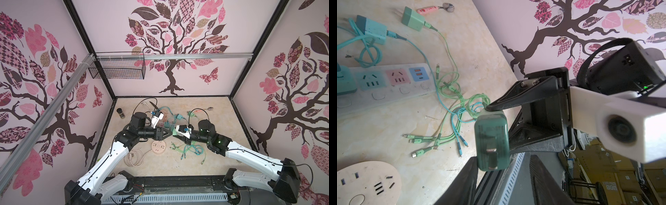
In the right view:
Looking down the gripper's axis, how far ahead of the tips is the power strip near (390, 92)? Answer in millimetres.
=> 154 mm
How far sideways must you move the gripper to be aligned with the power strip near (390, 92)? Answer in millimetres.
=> left: 232 mm
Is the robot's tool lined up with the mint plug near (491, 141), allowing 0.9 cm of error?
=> no
